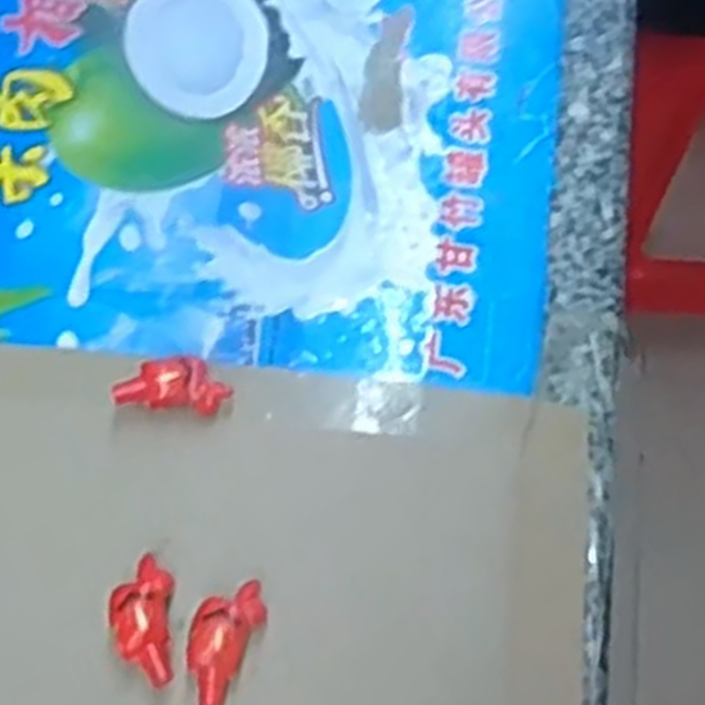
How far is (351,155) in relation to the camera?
1.434 ft

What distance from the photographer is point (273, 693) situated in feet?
1.173

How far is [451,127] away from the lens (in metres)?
0.443

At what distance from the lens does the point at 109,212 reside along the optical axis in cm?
43.2

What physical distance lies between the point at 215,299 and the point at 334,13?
0.445ft

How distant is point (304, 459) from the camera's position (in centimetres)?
38.7

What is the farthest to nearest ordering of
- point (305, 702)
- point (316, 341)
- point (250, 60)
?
point (250, 60)
point (316, 341)
point (305, 702)

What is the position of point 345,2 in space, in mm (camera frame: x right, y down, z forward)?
(-3, -142, 471)

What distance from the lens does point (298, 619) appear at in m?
0.367

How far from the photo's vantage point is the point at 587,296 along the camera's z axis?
1.389 feet

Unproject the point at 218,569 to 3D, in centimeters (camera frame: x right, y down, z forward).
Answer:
(-4.2, 6.8, 37.1)

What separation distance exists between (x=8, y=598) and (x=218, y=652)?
2.83 inches

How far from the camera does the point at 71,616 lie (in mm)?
365

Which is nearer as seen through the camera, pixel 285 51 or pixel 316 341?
pixel 316 341

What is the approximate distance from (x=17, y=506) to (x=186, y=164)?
5.56 inches

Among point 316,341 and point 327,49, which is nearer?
point 316,341

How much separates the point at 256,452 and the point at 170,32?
18.4cm

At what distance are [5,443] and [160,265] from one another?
8.3cm

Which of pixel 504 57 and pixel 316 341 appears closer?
pixel 316 341

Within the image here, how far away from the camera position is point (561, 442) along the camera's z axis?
0.395 metres

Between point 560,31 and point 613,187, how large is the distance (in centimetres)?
7.3

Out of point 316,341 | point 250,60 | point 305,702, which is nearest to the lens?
point 305,702

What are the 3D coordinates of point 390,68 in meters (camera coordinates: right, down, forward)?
(0.015, -0.111, 0.456)
